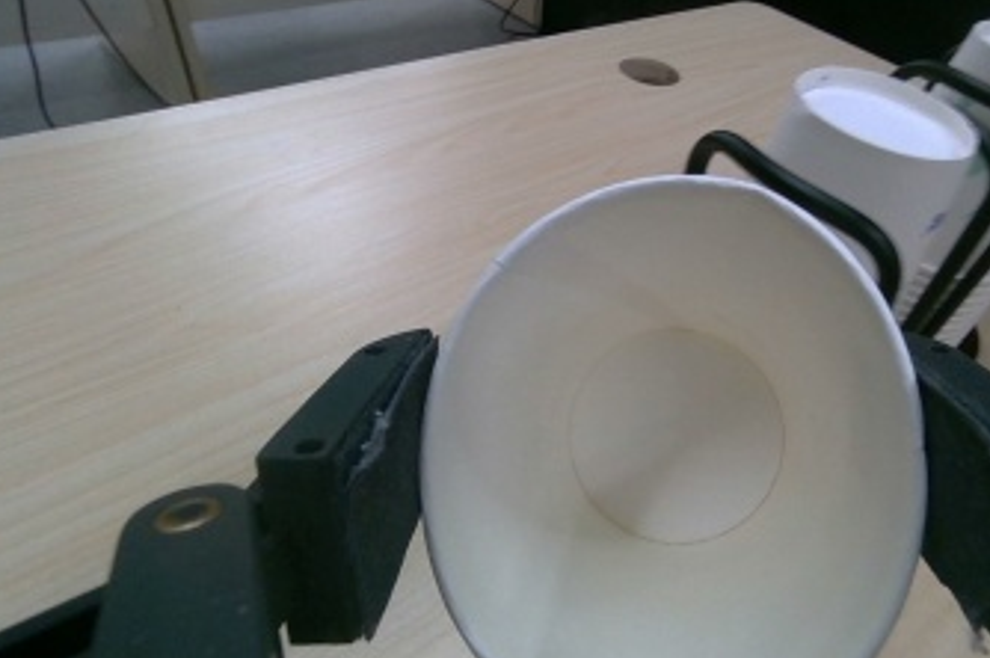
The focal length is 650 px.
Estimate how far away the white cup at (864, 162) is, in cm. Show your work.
Real size ≈ 5.2 cm
Opposite edges: (783, 118), (950, 209)
Size in the image = √((950 − 783)² + (209 − 118)²) = 190 px
Depth = focal length × real size / size in the image = 650 × 5.2 / 190 = 17.8 cm
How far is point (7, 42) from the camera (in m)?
1.38
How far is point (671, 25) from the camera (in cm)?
59.6
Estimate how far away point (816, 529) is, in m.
0.09
